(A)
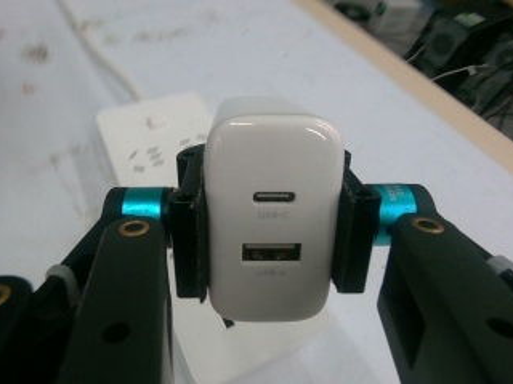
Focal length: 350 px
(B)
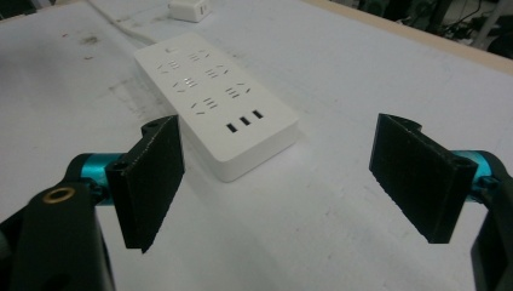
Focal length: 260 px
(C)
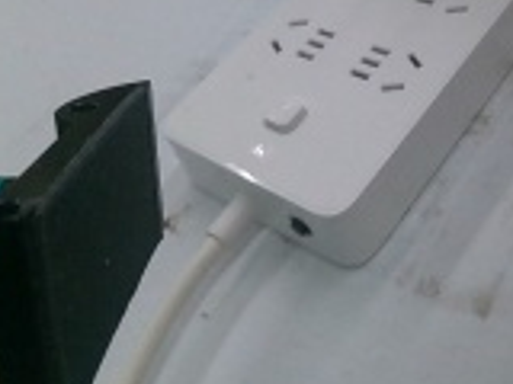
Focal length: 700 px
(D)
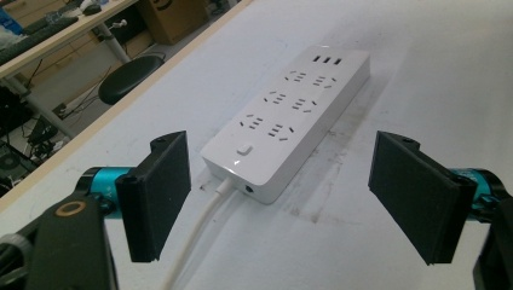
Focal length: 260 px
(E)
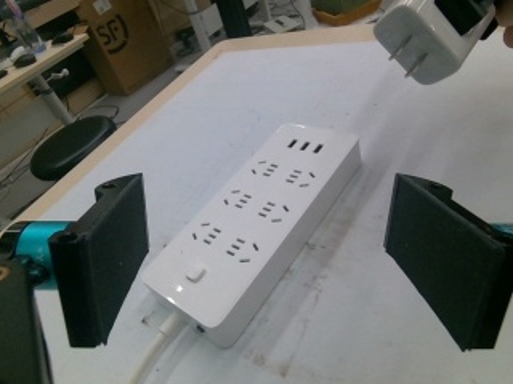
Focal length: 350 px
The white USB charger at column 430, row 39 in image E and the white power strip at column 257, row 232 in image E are 16.6 centimetres apart.
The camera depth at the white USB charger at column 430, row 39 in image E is 18.3 centimetres.
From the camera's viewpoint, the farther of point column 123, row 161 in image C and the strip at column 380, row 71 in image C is the strip at column 380, row 71 in image C.
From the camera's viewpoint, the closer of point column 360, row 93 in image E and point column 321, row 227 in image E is point column 321, row 227 in image E.
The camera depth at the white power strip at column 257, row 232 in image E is 27.0 centimetres.
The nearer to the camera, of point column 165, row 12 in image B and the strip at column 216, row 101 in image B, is the strip at column 216, row 101 in image B.
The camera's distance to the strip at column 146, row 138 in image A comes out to 25.9 centimetres.
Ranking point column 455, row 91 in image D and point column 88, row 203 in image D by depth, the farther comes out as point column 455, row 91 in image D.
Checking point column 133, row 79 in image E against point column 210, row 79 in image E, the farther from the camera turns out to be point column 133, row 79 in image E.
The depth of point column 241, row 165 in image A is 8.0 centimetres.
